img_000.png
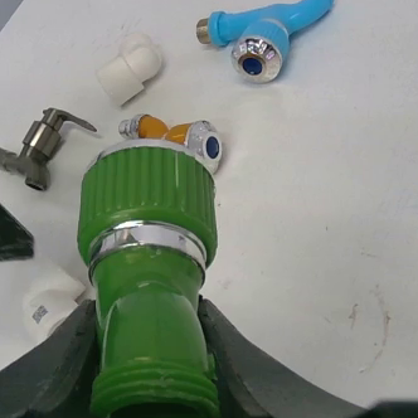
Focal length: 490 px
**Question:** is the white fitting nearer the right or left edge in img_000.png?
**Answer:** left

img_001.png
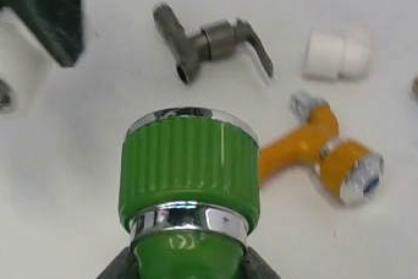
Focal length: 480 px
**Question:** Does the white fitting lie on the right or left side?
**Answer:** right

